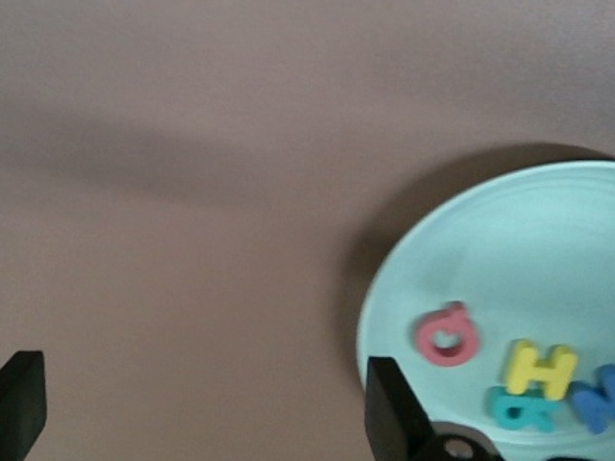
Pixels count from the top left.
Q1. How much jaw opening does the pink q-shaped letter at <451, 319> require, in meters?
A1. My estimate is 0.032 m.

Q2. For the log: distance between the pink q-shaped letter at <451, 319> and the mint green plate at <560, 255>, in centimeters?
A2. Somewhere around 6.5 cm.

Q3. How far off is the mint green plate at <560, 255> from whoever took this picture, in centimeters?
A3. The depth is 28.2 cm.

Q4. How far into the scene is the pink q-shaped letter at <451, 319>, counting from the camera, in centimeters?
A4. 29.2 cm, roughly.

